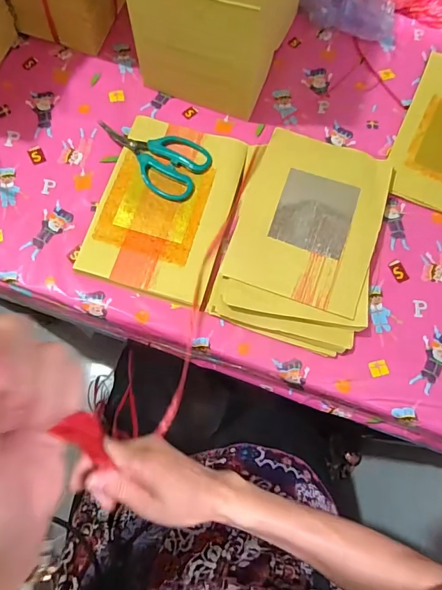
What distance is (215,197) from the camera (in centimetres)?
51.9

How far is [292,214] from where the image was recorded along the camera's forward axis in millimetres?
496

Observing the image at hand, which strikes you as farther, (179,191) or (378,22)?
(378,22)

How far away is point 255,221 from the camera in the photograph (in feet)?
1.609

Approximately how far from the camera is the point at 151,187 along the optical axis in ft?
1.703

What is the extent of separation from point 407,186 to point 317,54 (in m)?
0.244

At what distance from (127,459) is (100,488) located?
0.031 meters

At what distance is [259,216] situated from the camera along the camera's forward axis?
1.617 feet

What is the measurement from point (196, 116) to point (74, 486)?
1.599ft

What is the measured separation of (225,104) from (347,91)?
17.7 cm

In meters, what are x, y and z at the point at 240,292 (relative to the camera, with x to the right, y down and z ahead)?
(0.022, -0.002, 0.474)

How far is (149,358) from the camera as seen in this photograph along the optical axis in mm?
853

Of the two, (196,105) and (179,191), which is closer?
(179,191)

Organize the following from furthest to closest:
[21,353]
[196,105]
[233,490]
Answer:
[196,105] → [233,490] → [21,353]

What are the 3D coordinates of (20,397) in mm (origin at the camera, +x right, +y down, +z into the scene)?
(-86, 44, 169)

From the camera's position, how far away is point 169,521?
0.332 meters

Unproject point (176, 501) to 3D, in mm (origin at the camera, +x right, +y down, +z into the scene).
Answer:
(-38, 174, 337)

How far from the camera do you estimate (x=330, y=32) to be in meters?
0.626

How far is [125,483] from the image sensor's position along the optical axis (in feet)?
1.071

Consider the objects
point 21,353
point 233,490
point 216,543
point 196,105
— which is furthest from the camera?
point 196,105

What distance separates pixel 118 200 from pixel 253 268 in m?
0.194

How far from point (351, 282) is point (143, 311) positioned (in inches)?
9.76
